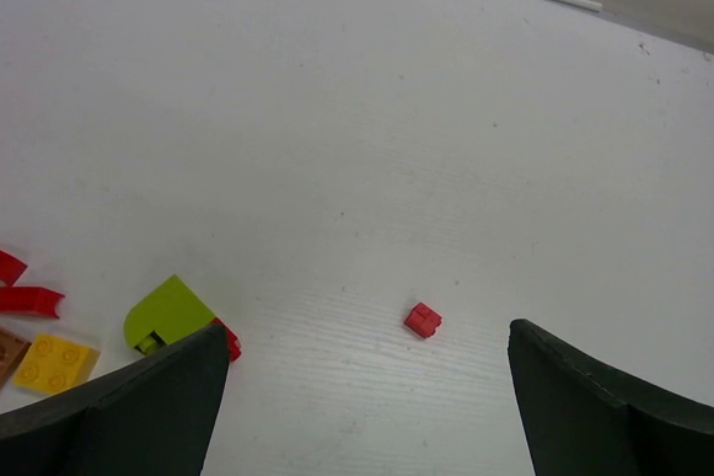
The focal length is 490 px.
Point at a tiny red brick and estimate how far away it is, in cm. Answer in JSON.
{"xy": [422, 321], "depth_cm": 34.1}
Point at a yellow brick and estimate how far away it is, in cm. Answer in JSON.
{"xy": [55, 364], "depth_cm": 28.2}
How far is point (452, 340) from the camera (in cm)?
35.5
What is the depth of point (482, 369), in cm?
35.3
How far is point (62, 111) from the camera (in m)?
0.350
